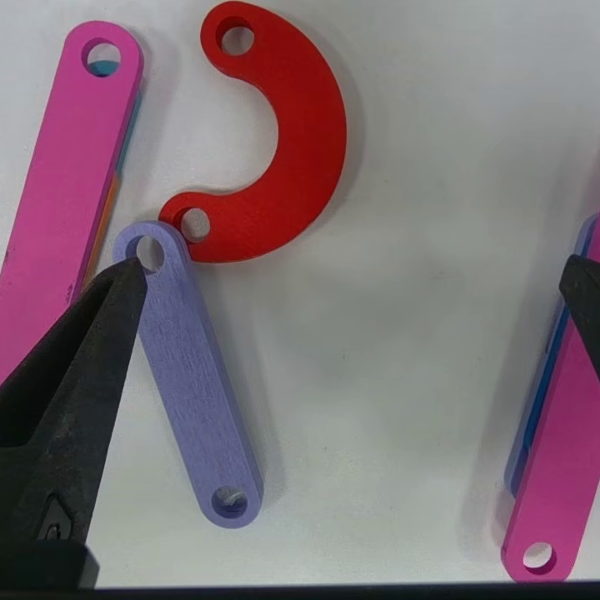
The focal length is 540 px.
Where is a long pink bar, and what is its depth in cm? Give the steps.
Pixel: (53, 217)
Endpoints: (15, 218), (97, 240)
Apparent size = √((97 − 15)² + (240 − 218)²) = 85 px
Actual size ≈ 2.1 cm
Distance from the camera = focal length × actual size ÷ apparent size = 540 × 2.1 ÷ 85 = 13.3 cm
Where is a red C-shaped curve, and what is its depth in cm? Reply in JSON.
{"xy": [280, 149], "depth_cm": 14.3}
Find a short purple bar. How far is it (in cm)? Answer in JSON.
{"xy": [188, 376], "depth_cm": 14.6}
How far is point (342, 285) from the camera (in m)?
0.151
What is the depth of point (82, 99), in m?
0.135
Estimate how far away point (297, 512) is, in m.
0.156
